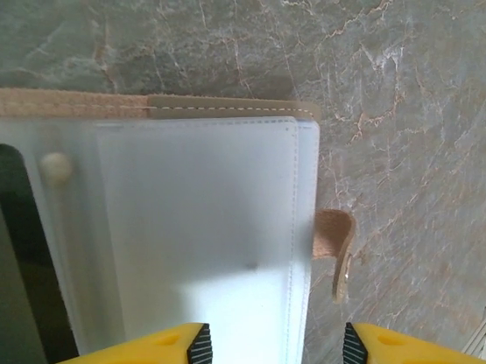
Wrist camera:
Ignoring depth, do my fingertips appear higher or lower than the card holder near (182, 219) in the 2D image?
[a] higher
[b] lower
b
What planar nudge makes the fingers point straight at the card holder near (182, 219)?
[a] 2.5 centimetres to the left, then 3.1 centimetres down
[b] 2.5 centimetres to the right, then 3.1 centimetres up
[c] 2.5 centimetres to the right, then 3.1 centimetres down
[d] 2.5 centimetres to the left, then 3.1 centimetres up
d
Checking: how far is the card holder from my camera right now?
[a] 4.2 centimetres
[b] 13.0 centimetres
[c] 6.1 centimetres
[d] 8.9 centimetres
d
